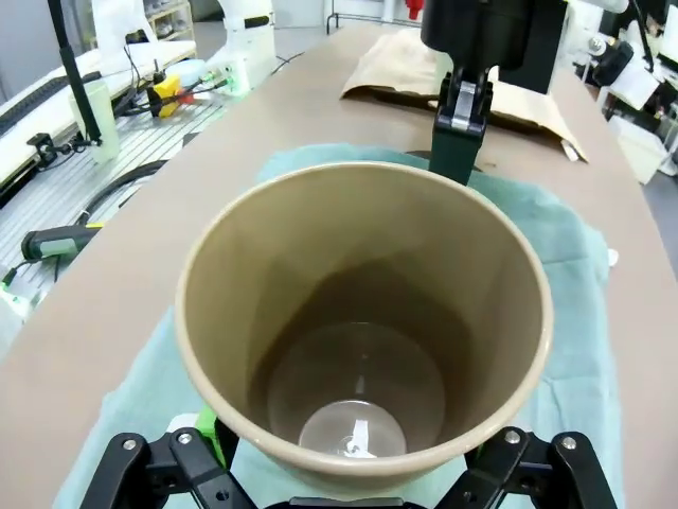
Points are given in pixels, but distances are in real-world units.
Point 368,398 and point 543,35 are 21.6 centimetres apart.
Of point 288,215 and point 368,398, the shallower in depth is point 288,215.
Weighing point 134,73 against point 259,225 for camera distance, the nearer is point 259,225.
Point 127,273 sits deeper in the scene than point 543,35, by 12.5 centimetres.
